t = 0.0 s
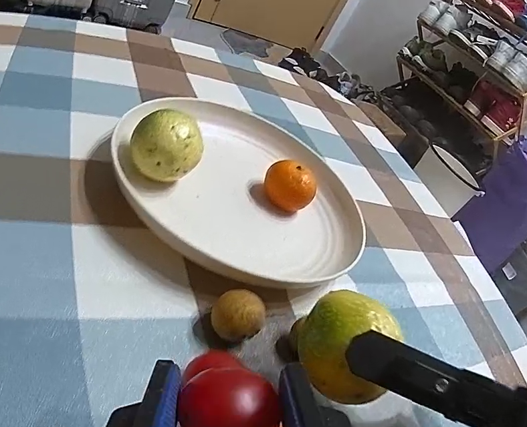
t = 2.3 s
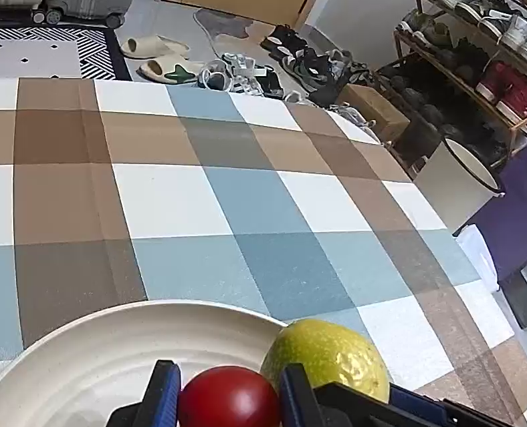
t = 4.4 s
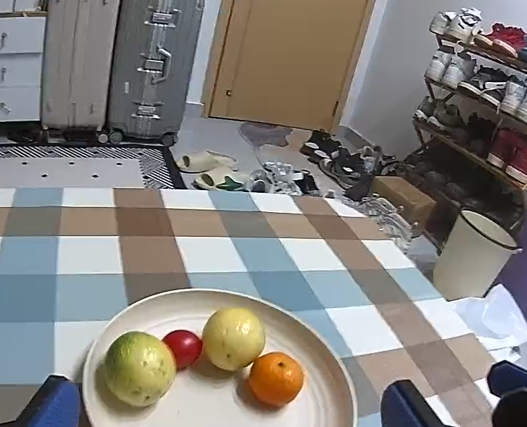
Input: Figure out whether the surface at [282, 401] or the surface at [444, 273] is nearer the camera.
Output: surface at [282, 401]
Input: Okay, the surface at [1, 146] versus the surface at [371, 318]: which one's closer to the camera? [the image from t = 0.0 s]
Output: surface at [371, 318]
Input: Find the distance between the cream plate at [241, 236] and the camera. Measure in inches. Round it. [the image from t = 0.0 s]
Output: 11
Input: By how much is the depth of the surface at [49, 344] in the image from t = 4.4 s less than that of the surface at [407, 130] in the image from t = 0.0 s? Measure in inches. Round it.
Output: 57
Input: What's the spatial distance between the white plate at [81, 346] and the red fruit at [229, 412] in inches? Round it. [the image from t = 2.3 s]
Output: 3
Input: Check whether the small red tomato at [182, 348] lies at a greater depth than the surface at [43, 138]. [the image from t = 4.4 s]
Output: no
